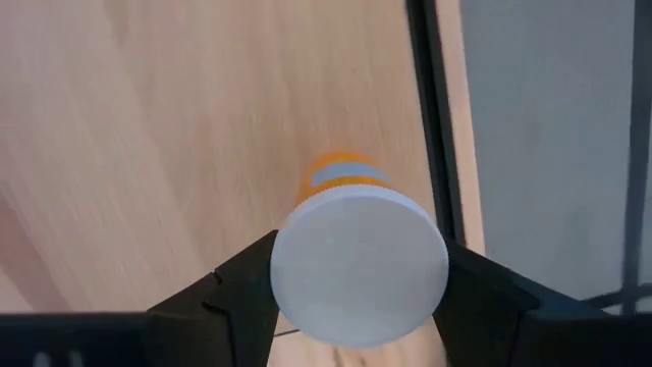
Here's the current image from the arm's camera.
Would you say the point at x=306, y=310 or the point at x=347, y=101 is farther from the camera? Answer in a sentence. Of the point at x=306, y=310 and the point at x=347, y=101, the more remote from the camera is the point at x=347, y=101.
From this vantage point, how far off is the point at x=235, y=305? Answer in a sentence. In this image, the depth of the point at x=235, y=305 is roughly 2.5 inches.
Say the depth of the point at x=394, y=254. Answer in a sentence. The photo places the point at x=394, y=254 at a depth of 3.2 inches.
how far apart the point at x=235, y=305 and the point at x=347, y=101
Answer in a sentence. distance from the point at x=235, y=305 to the point at x=347, y=101 is roughly 4.7 inches
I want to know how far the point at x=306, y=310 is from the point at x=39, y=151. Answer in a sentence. The segment joining the point at x=306, y=310 and the point at x=39, y=151 has a length of 6.1 inches.
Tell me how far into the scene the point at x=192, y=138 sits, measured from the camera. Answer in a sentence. The distance between the lens and the point at x=192, y=138 is 6.2 inches.
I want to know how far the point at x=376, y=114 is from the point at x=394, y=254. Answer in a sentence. The distance separating the point at x=376, y=114 and the point at x=394, y=254 is roughly 3.8 inches.
